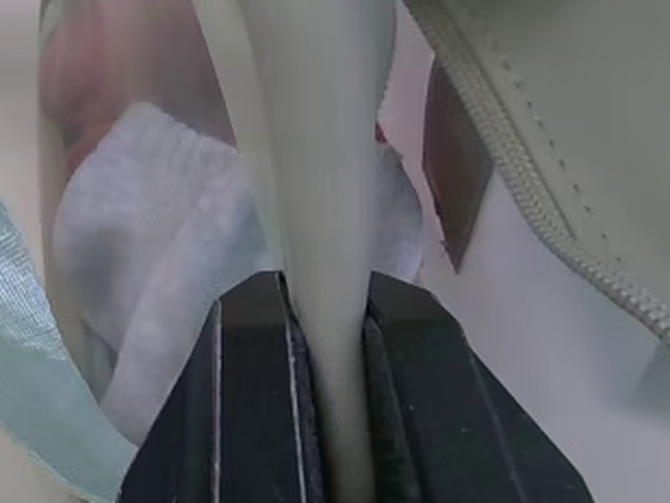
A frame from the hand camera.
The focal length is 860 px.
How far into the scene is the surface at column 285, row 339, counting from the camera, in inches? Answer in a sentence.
The z-distance from the camera to the surface at column 285, row 339 is 2.8 inches.
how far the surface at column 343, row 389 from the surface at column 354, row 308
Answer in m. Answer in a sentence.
The distance of the surface at column 343, row 389 from the surface at column 354, row 308 is about 0.008 meters.
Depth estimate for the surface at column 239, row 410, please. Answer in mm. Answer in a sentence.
The camera is separated from the surface at column 239, row 410 by 65 millimeters.
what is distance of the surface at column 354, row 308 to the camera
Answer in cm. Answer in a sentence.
The range from the camera to the surface at column 354, row 308 is 7.8 centimeters.
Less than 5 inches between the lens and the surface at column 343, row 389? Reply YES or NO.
YES
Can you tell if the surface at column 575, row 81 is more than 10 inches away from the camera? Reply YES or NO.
NO
